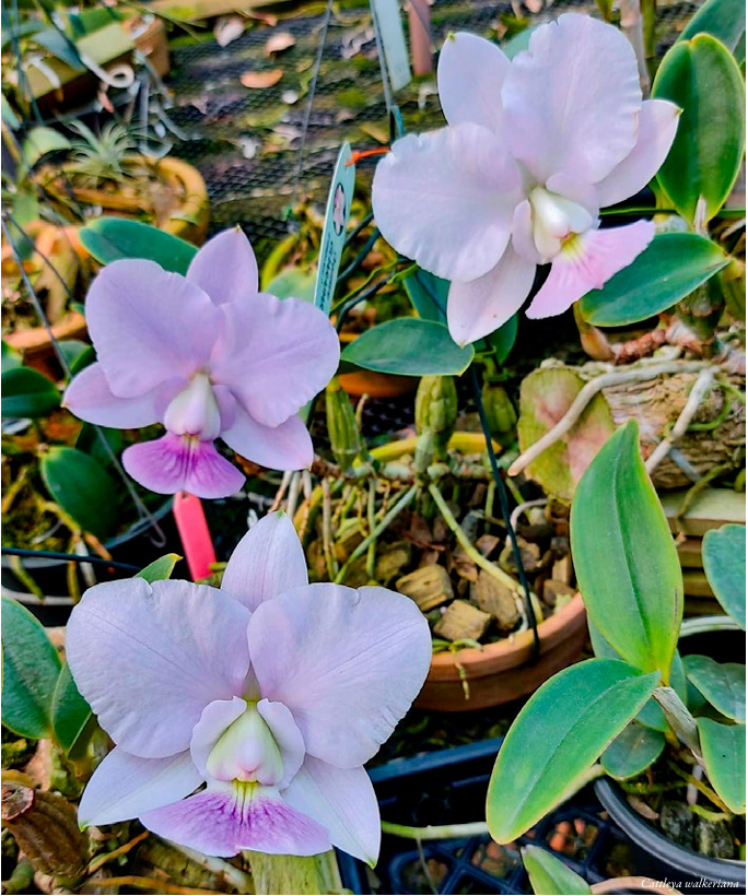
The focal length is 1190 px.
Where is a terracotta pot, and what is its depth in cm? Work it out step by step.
Pixel: (503, 656)
Edge pixels: (451, 439), (512, 699)
Size in the image = sqrt((512 - 451)^2 + (699 - 439)^2) = 267 px
Actual size ≈ 11.3 cm
Depth = focal length * actual size / size in the image = 1190 * 11.3 / 267 = 50.4 cm
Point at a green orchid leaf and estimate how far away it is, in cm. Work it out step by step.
Pixel: (628, 555)
Edge pixels: (608, 439), (647, 671)
Size in the image = sqrt((647 - 608)^2 + (671 - 439)^2) = 235 px
Actual size ≈ 7.8 cm
Depth = focal length * actual size / size in the image = 1190 * 7.8 / 235 = 39.5 cm
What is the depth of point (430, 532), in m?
0.548
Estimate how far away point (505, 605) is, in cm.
51.1
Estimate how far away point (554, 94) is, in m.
0.391
